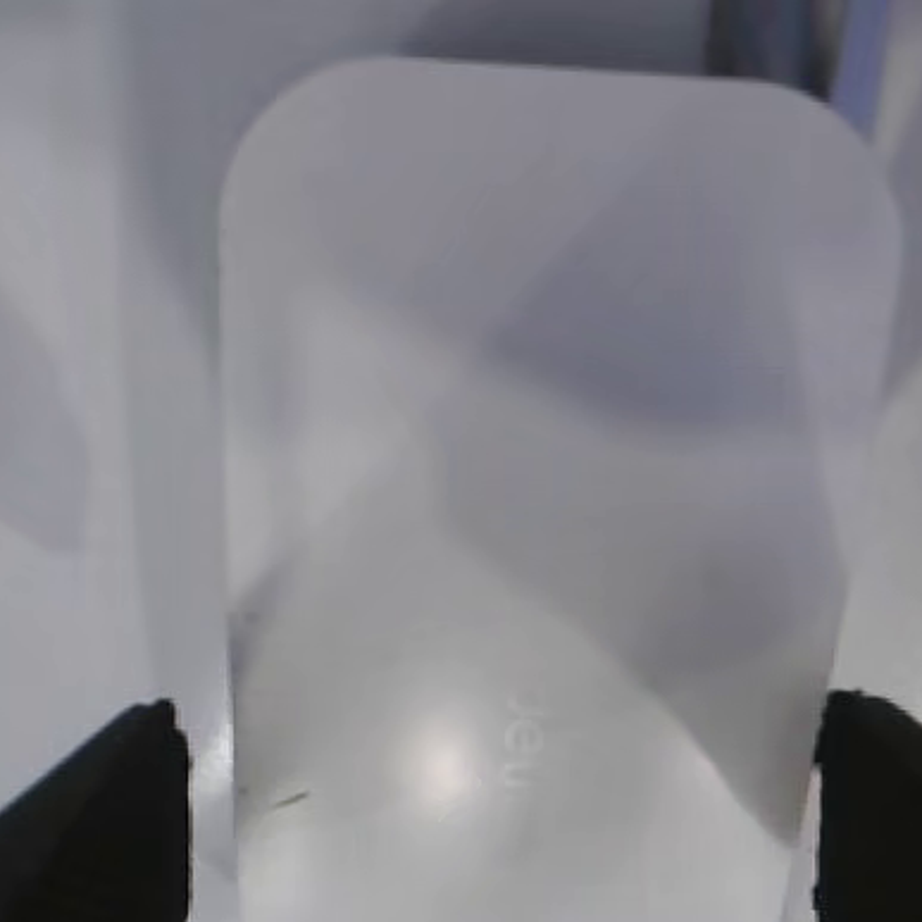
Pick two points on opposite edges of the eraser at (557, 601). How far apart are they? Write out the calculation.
Actual size ≈ 6.1 cm
Edge pixels: (229, 590), (841, 611)
Size in the image = √((841 - 229)² + (611 - 590)²) = 612 px
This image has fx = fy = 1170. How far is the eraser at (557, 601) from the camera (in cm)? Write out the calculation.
Distance from the camera = focal length × actual size / size in the image = 1170 × 6.1 / 612 = 11.7 cm
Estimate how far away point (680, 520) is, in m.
0.114
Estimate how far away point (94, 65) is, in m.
0.130
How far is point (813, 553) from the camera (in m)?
0.115
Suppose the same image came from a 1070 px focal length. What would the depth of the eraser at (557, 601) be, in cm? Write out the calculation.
Distance from the camera = focal length × actual size / size in the image = 1070 × 6.1 / 612 = 10.7 cm
